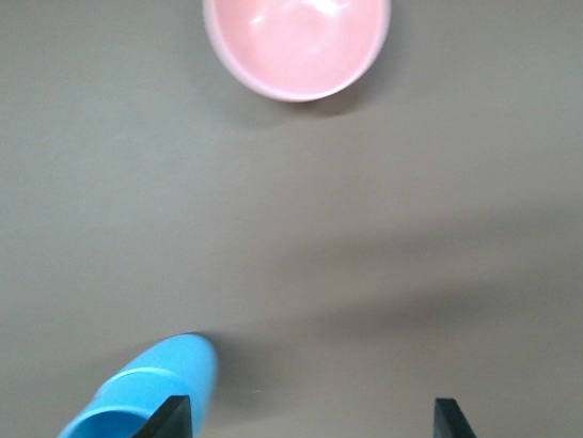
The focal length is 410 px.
Project the fingertip-to-pink bowl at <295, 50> vector onto the approach axis: how long is it (centimetres)? Just the number. Answer: 21.5
Does the end effector need a leftward or rightward shift to align with the light-blue cup at <178, 365>? Answer: left
State the up/down offset of the pink bowl from the gripper's pointing line in the end effector's frame. In centimetres, please. Just the number. Positive means down. Answer: -21.4
